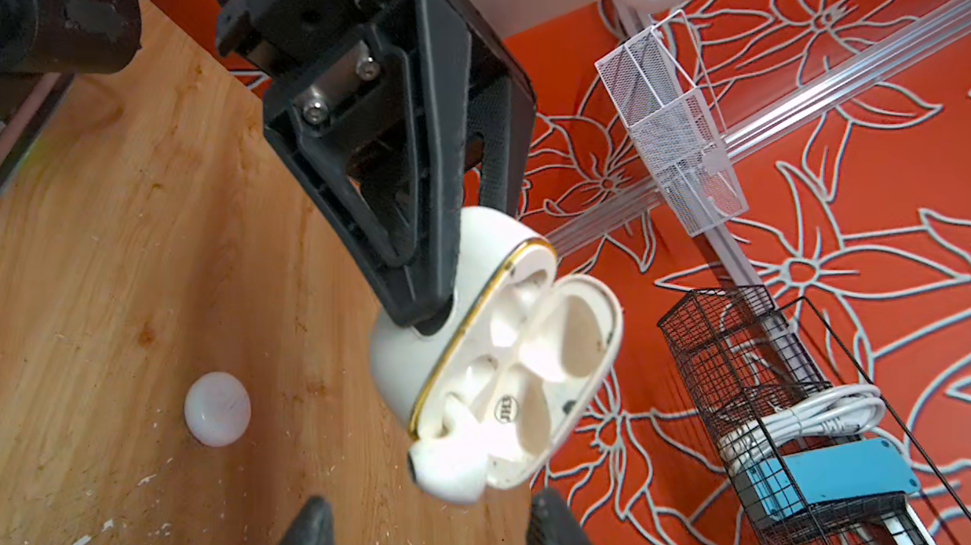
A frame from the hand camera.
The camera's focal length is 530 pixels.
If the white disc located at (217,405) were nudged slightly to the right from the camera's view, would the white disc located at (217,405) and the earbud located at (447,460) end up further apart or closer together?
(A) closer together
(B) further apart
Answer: (A) closer together
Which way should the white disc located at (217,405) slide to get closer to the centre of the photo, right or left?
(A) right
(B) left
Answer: (A) right
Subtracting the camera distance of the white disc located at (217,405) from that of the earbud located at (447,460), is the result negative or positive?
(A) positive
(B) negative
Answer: (B) negative
